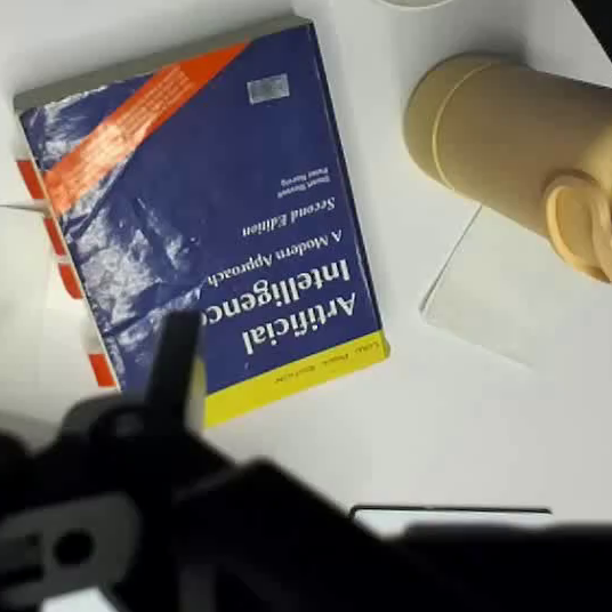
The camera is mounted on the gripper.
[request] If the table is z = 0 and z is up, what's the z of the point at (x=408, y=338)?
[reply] 0.000 m
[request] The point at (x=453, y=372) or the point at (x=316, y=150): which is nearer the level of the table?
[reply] the point at (x=453, y=372)
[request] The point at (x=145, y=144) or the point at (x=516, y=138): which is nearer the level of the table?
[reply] the point at (x=145, y=144)
